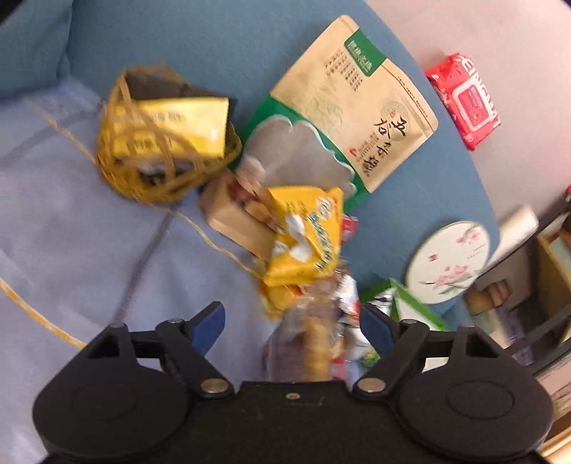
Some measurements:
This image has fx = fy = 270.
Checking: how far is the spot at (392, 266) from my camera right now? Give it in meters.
0.451

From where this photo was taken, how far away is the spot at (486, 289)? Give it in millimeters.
660

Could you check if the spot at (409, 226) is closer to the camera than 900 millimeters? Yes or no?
Yes

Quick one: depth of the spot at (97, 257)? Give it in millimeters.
152

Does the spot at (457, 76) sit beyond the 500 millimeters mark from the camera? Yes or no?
No

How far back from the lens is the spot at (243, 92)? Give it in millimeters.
267

